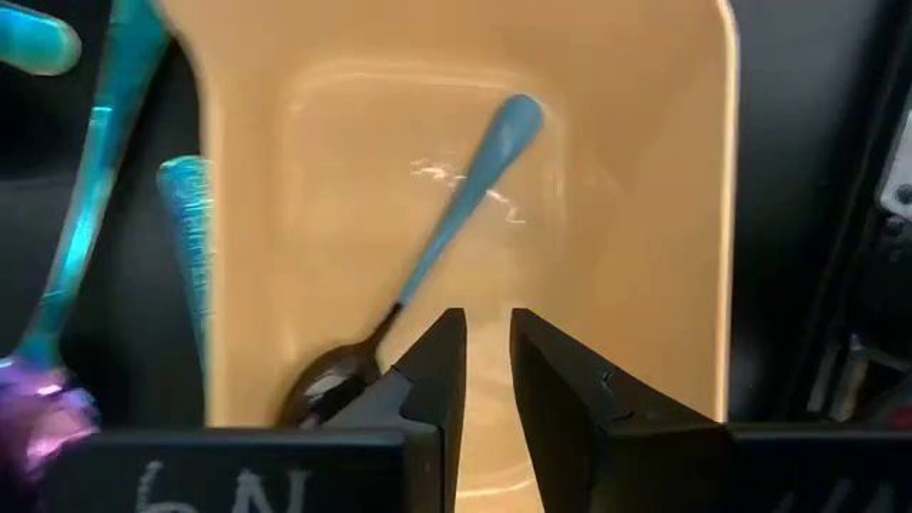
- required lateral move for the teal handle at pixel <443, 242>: left
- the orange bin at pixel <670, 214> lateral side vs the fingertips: right
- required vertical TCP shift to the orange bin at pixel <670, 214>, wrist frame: up by 12mm
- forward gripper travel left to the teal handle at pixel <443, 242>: 86mm
